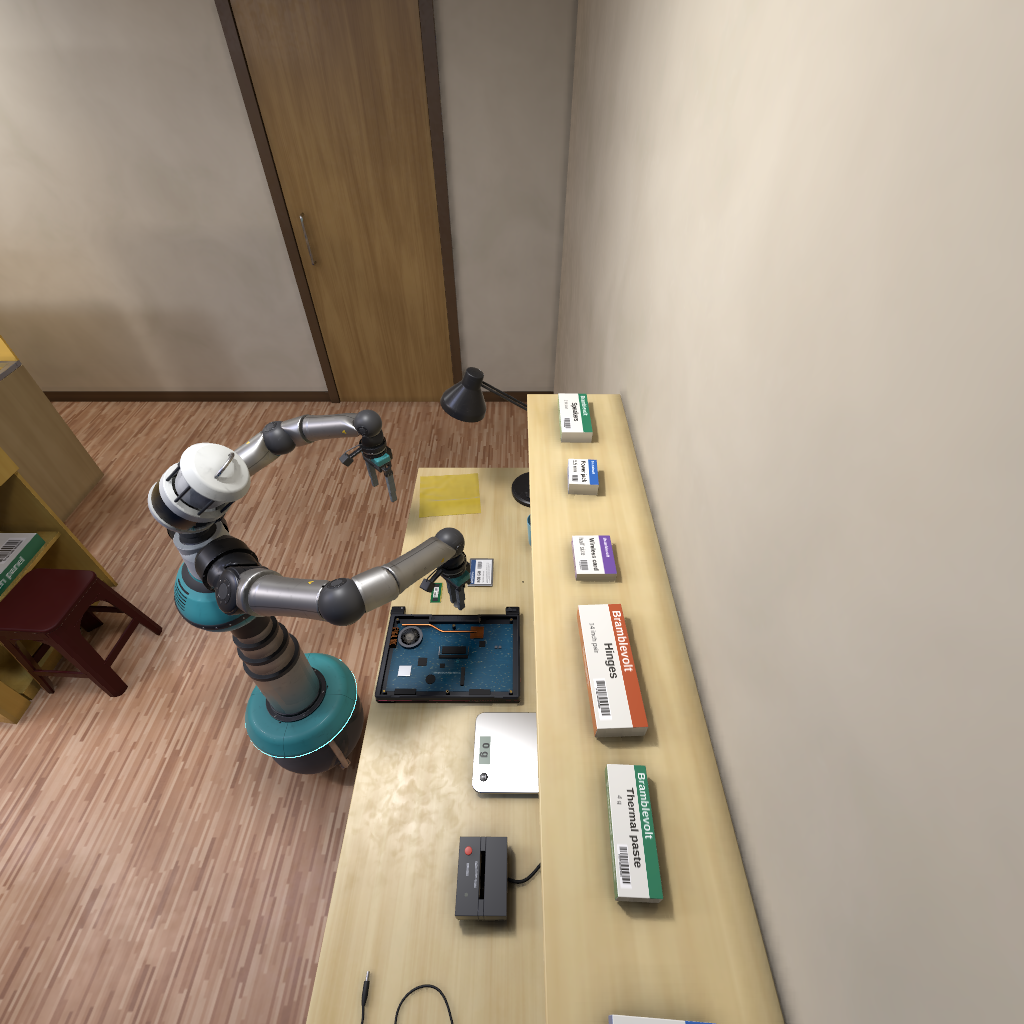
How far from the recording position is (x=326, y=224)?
2859 mm

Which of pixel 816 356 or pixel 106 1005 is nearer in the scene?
pixel 816 356

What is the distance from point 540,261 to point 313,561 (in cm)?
210.9

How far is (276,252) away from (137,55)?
36.50 inches

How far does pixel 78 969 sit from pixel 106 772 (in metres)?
0.594

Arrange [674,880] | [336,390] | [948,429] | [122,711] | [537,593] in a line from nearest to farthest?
[948,429] → [674,880] → [537,593] → [122,711] → [336,390]

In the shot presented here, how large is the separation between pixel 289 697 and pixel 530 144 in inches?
107.99

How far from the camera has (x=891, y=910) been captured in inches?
14.81

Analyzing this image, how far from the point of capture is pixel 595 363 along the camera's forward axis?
5.757ft

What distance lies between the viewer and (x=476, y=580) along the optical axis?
4.799ft

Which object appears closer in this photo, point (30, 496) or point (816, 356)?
point (816, 356)

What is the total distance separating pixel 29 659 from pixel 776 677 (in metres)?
2.648

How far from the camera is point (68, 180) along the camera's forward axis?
2730 millimetres

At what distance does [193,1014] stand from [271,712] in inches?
32.15

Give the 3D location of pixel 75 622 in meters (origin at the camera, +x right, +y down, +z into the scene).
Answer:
(-1.640, 0.415, 1.944)

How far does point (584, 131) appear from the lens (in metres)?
2.040

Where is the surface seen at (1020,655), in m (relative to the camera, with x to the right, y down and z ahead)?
(0.276, 0.078, 0.281)

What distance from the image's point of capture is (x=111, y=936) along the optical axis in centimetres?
159.4

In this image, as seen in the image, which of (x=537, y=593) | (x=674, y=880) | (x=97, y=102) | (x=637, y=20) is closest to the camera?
(x=674, y=880)

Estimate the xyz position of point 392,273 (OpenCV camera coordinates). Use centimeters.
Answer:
(-70.3, -140.3, 304.3)

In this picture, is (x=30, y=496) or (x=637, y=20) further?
(x=30, y=496)

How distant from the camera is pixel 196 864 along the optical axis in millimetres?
1726

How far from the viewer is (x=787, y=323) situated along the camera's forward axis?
0.521 m
